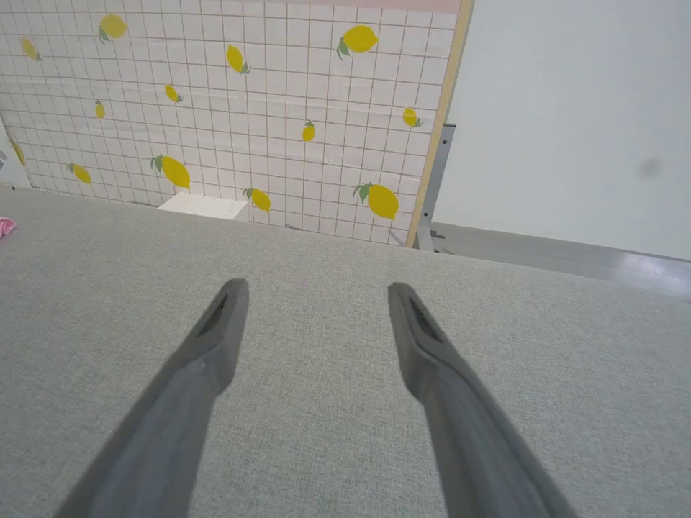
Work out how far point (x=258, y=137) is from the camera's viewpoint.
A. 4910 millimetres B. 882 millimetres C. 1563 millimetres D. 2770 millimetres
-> B. 882 millimetres
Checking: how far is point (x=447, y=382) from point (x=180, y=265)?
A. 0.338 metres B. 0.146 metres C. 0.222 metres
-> A. 0.338 metres
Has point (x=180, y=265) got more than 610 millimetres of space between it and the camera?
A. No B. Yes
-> A. No
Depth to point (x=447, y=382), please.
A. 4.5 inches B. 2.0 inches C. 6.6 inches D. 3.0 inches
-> D. 3.0 inches
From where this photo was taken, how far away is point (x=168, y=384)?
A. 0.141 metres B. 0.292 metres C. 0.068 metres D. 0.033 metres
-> C. 0.068 metres
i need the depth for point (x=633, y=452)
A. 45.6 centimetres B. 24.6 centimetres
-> B. 24.6 centimetres
